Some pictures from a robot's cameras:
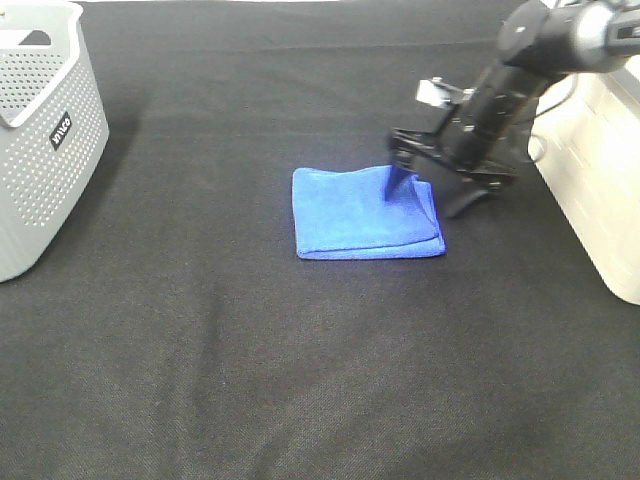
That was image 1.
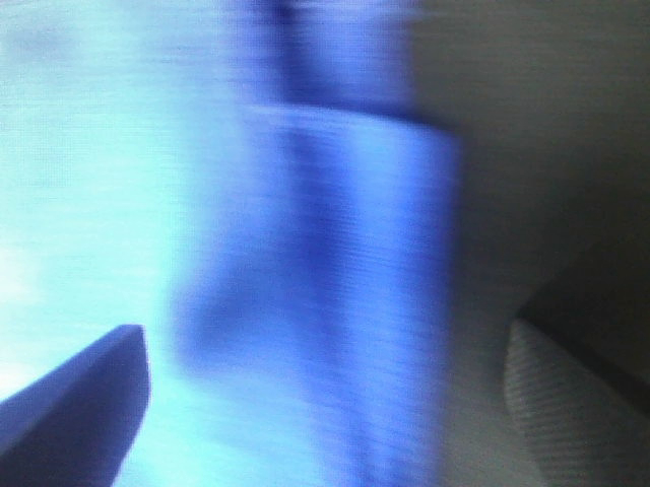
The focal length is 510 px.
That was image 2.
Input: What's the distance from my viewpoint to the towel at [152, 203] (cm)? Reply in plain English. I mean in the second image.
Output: Around 12 cm.
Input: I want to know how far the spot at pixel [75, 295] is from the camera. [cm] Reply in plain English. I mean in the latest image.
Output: Depth: 14 cm.
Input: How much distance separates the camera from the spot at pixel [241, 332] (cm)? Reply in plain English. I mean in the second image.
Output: Somewhere near 12 cm.
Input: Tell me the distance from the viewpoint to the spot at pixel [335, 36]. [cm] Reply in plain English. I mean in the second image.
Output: The depth is 10 cm.
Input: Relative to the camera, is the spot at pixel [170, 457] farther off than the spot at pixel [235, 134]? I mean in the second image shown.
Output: yes
